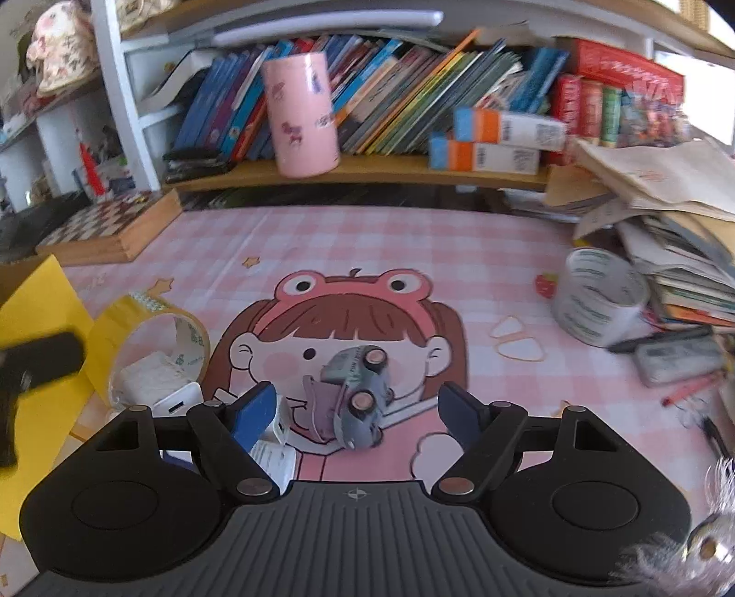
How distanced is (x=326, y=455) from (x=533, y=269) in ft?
0.826

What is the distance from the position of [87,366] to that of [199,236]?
272mm

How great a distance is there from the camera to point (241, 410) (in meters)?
0.099

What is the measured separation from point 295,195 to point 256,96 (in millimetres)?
169

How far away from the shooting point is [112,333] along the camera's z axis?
169 millimetres

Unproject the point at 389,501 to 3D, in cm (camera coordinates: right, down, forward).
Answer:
(0.6, 3.4, 5.3)

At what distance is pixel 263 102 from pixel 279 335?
1.188 ft

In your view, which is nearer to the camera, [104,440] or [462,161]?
[104,440]

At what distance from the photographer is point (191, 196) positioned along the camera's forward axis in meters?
0.506

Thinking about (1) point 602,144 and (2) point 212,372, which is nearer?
(2) point 212,372

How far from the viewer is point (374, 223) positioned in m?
0.384

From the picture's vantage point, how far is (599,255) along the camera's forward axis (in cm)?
24.6

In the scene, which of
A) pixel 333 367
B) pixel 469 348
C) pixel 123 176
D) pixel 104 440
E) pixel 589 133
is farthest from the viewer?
pixel 123 176

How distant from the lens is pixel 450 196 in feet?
1.888

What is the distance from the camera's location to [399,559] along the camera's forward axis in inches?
1.56

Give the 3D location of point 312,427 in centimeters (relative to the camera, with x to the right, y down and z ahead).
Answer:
(-2.6, 7.6, 20.2)

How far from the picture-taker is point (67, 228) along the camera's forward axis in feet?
1.412

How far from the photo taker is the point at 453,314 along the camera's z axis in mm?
265

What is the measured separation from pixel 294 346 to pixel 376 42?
390 mm

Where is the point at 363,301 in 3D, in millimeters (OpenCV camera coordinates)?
(7, -3, 286)

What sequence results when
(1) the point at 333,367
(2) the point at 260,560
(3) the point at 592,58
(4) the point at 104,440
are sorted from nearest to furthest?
(2) the point at 260,560 < (4) the point at 104,440 < (1) the point at 333,367 < (3) the point at 592,58

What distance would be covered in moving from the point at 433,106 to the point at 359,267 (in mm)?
256

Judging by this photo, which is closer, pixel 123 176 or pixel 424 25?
pixel 424 25
